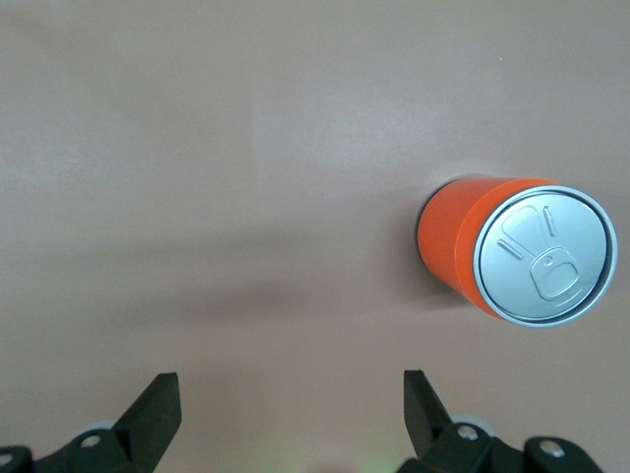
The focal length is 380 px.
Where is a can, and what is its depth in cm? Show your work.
Position in the image: (524, 245)
Endpoints: (493, 316), (539, 178)
Span in the image = √((539 − 493)² + (316 − 178)²) = 145 px
True span ≈ 16.6 cm
Depth = focal length × true span / span in the image = 380 × 16.6 / 145 = 43.5 cm
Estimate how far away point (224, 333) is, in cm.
65.4
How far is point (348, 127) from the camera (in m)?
0.60
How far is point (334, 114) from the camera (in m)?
0.60
